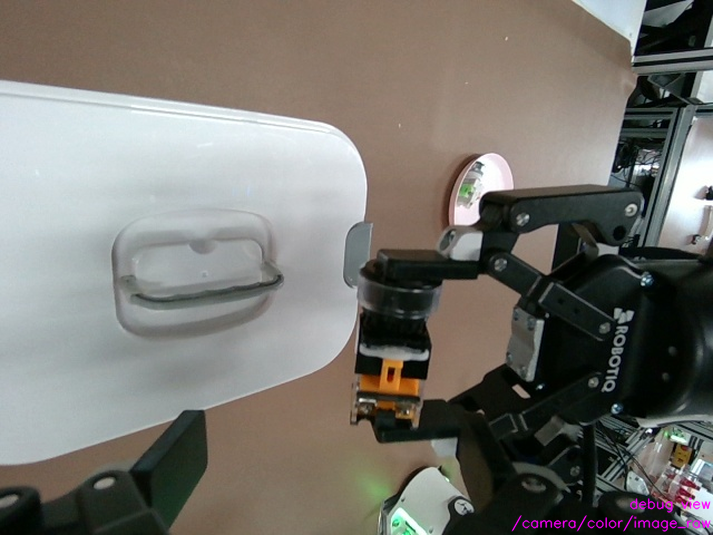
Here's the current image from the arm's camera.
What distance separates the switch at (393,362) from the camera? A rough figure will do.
17 cm

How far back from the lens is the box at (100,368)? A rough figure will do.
30 cm

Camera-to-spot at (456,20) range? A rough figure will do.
65 cm

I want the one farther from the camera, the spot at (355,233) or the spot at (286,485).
the spot at (286,485)

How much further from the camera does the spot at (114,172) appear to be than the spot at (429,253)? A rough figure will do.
10 cm

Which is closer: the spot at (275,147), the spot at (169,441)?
the spot at (169,441)

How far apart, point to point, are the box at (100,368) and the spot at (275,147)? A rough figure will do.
20 cm

